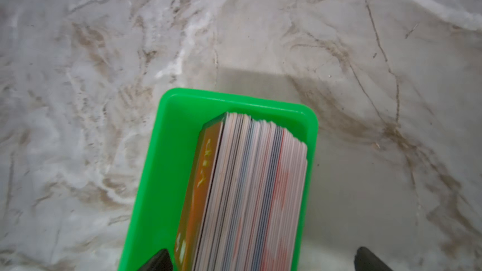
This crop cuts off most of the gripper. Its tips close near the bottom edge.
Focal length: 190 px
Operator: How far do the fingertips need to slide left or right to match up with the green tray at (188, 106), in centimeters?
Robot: 5.0 to the left
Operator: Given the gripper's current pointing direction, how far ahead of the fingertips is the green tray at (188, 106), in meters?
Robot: 0.058
